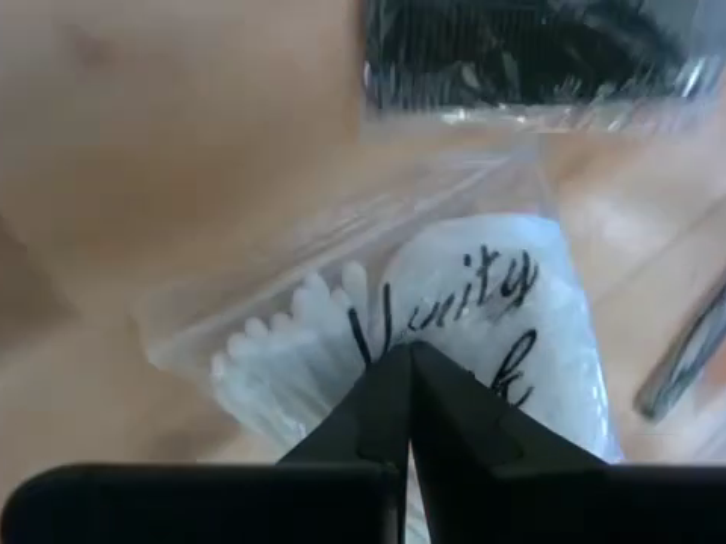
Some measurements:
Along the viewing direction, how far away is pixel (460, 370)? -> 87mm.
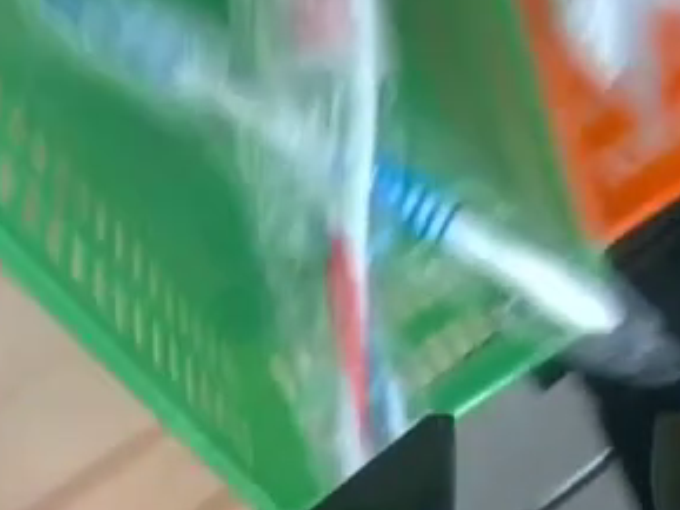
Along the viewing direction, how far away is pixel (128, 19)? -> 153mm.
